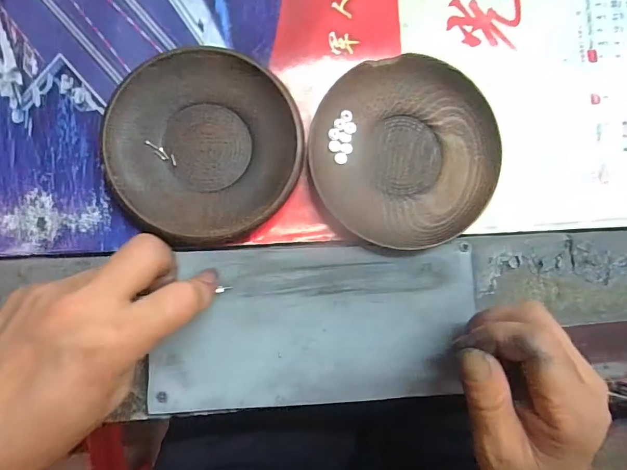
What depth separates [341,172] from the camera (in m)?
0.250

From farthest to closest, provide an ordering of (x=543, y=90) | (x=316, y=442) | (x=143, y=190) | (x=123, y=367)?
(x=316, y=442) → (x=543, y=90) → (x=143, y=190) → (x=123, y=367)

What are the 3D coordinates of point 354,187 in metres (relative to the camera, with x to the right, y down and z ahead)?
(0.025, -0.029, 0.252)

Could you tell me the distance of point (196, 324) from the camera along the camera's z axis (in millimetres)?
239

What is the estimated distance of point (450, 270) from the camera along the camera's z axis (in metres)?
0.251

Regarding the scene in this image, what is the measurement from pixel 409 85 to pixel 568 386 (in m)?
0.187

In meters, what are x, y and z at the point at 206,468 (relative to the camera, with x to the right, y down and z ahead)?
(-0.095, 0.208, 0.362)

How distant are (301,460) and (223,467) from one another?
71 mm

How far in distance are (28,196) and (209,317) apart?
132 millimetres

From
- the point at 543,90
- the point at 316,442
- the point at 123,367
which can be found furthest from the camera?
the point at 316,442

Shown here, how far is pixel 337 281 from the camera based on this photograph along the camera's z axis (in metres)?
0.246

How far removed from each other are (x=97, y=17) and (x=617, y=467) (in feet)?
4.292

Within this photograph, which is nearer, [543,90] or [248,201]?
[248,201]

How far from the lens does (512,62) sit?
0.887 ft

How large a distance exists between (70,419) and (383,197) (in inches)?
7.73

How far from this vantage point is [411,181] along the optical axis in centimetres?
25.7

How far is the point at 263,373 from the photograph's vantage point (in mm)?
240

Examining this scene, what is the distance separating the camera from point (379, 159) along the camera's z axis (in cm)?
25.7

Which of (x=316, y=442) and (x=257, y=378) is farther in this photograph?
(x=316, y=442)

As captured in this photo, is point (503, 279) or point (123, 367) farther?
point (503, 279)

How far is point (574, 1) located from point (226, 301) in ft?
0.999

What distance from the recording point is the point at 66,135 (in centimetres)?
24.7

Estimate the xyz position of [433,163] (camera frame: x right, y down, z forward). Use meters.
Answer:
(0.076, -0.045, 0.258)
